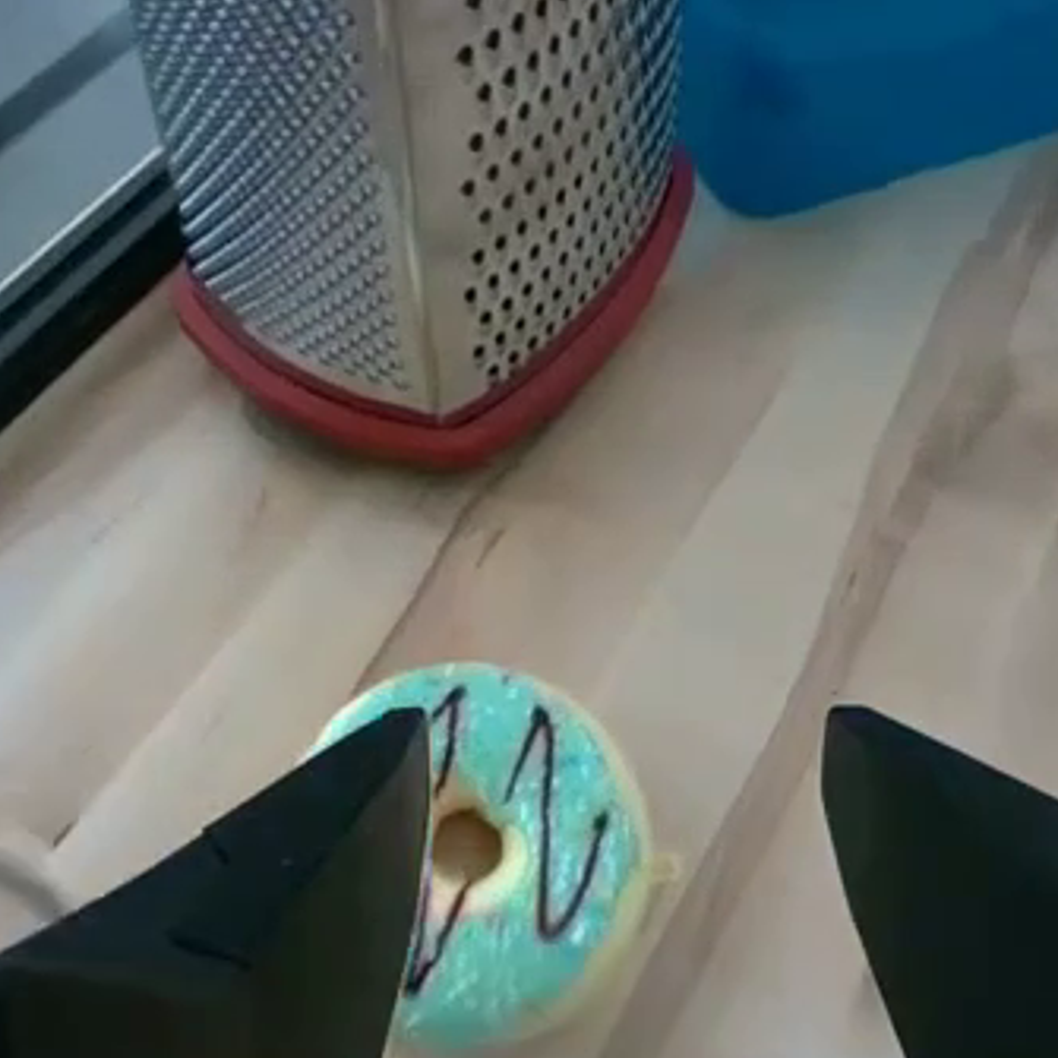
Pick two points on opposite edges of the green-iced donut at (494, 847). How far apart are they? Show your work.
Actual span ≈ 7.9 cm
Edges: (448, 663), (550, 1025)
Span in pixels = √((550 - 448)² + (1025 - 663)²) = 376 px
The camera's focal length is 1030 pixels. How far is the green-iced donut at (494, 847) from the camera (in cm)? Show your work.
Distance = focal length × actual span / span in pixels = 1030 × 7.9 / 376 = 21.6 cm
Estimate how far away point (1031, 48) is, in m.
0.314
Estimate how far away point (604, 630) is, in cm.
27.0
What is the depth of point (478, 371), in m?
0.258
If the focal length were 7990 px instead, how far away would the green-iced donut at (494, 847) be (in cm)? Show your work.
Distance = focal length × actual span / span in pixels = 7990 × 7.9 / 376 = 167.9 cm
